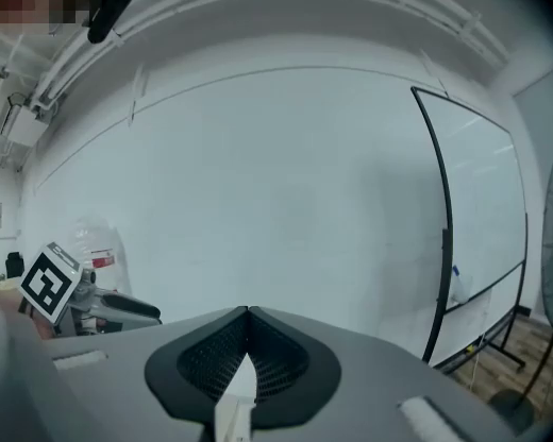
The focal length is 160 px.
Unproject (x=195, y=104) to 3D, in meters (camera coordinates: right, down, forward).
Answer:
(-0.466, -0.725, 0.787)

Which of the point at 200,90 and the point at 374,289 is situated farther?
the point at 200,90

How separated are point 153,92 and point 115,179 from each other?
71.0 cm

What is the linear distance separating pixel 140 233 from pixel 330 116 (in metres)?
1.249

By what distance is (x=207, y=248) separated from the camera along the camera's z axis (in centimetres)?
73.6

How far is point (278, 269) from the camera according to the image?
0.727m

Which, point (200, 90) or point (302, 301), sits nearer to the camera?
point (302, 301)

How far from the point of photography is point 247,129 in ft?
2.530

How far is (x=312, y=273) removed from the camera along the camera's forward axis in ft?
2.379

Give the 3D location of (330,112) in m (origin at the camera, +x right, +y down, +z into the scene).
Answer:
(0.301, -0.578, 0.774)

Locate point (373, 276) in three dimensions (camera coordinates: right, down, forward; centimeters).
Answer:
(48.2, 26.3, 72.1)

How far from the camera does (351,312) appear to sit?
2.328 feet

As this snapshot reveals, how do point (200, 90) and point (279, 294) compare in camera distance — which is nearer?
point (279, 294)

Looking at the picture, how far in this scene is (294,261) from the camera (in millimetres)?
729

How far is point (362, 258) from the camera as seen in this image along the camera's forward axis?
72.8cm

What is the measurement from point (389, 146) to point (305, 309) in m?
0.946

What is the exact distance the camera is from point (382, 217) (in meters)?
0.739

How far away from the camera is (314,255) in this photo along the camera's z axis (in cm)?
73.1

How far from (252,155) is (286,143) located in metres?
0.177

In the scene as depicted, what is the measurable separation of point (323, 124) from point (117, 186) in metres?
1.332

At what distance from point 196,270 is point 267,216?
17.93 inches
